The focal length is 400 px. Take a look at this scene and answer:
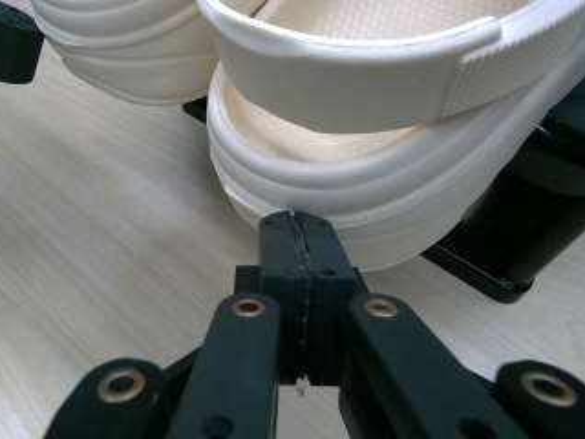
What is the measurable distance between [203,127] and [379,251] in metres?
0.21

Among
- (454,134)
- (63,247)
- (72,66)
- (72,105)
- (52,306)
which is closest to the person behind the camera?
(454,134)

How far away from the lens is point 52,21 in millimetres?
136

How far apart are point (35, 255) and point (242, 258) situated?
0.12 m

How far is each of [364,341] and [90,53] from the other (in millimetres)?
145

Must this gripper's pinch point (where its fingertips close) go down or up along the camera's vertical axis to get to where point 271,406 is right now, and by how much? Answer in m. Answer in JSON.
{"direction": "down", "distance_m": 0.018}

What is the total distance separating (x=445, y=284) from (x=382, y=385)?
0.635 ft

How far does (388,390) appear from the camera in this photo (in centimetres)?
5.7

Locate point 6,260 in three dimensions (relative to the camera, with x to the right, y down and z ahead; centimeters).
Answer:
(-15.9, 2.3, 20.6)

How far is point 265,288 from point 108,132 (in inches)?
9.99

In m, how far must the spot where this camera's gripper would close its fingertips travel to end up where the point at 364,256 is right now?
0.04

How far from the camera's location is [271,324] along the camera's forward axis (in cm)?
6.6

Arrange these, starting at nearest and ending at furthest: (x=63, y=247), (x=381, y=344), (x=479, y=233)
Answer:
(x=381, y=344) → (x=63, y=247) → (x=479, y=233)

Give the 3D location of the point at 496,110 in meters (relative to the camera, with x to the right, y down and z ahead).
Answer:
(0.044, -0.024, 0.090)

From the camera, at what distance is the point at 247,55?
0.08 metres

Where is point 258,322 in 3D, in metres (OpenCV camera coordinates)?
(-0.006, 0.017, 0.066)

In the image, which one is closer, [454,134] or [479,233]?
[454,134]

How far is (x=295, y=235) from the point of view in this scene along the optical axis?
9.6 cm

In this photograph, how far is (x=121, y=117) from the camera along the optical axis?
0.964 feet

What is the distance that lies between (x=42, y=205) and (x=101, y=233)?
45 millimetres

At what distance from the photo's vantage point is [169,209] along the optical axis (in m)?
0.24

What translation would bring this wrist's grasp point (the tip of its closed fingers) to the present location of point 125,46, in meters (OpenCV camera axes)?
(-0.061, -0.071, 0.030)

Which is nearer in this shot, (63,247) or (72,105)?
(63,247)

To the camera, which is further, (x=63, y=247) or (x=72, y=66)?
(x=63, y=247)

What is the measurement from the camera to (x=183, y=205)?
0.25 m

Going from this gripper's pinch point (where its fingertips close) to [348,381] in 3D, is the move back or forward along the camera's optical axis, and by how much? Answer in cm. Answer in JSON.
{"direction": "back", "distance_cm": 3.6}

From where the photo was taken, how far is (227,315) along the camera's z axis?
0.07 metres
